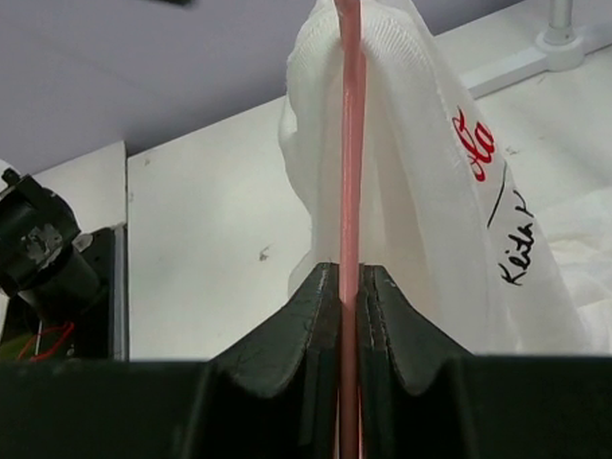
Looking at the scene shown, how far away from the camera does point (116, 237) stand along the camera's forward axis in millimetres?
603

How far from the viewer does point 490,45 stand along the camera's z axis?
67.7 centimetres

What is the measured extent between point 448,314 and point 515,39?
2.035ft

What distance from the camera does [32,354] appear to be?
509 mm

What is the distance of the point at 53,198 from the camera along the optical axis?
1.539 feet

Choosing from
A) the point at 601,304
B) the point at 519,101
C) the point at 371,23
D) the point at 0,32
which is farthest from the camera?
the point at 0,32

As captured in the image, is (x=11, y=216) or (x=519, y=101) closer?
(x=11, y=216)

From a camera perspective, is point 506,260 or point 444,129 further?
point 506,260

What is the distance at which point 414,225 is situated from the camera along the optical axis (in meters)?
0.162

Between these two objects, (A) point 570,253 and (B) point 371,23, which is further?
(A) point 570,253

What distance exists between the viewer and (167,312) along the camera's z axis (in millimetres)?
510

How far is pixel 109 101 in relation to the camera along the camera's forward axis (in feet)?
2.351

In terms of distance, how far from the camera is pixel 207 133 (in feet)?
2.359

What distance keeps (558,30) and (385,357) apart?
62.5 centimetres

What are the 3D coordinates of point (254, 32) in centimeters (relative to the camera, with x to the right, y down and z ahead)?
(-6.8, -26.4, 70.5)

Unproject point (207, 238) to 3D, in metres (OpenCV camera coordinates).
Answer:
(-0.102, 0.009, 0.569)

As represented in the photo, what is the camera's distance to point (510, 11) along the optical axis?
727 millimetres

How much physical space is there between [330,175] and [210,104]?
63.3 centimetres

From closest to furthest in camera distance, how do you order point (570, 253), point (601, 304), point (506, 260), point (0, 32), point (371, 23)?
point (371, 23) → point (506, 260) → point (601, 304) → point (570, 253) → point (0, 32)

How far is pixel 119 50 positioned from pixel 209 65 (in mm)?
113

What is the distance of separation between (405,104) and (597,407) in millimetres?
126

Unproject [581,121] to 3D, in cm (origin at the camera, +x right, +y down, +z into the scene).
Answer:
(28.9, -11.2, 52.7)

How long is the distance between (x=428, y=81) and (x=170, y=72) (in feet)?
2.045
